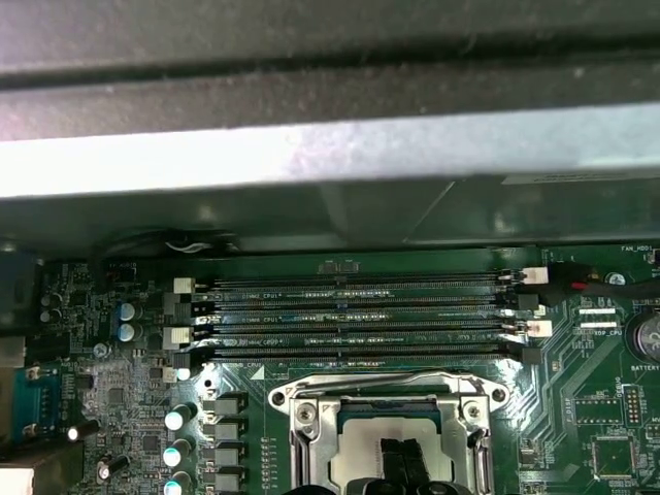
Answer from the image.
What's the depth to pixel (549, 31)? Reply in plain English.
The depth is 3.3 centimetres.
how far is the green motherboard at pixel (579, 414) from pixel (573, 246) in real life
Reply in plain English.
It comes to 7.1 centimetres.
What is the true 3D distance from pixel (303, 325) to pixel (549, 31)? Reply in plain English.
Estimated: 15.8 centimetres.
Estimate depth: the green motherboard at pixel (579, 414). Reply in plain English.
About 17.0 centimetres from the camera.
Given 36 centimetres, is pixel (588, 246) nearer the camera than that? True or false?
true
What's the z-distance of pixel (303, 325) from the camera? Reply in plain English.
It's roughly 18.0 centimetres from the lens.
